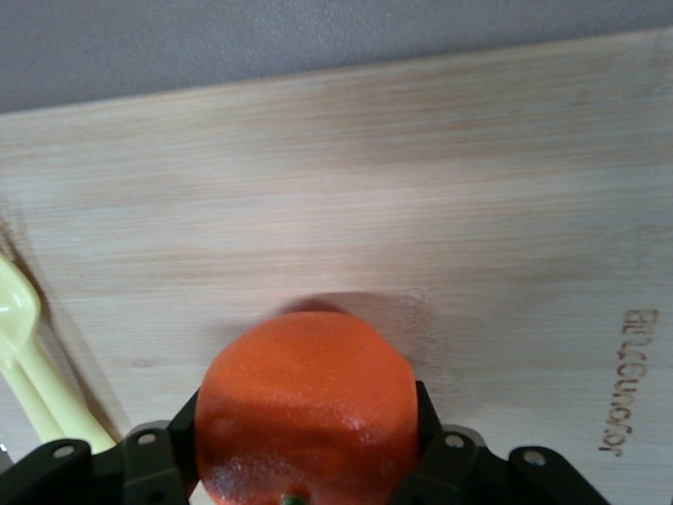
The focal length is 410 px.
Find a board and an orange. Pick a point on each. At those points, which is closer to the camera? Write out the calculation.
Board: at (473, 202), depth ≈ 13.0 cm
Orange: at (307, 416), depth ≈ 10.6 cm
Compare the depths: 10.6 < 13.0
Closer: orange
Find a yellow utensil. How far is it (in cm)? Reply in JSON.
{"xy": [57, 415], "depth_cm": 18.9}
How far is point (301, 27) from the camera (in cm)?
12.9
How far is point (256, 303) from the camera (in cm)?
15.8
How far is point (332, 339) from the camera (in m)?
0.120
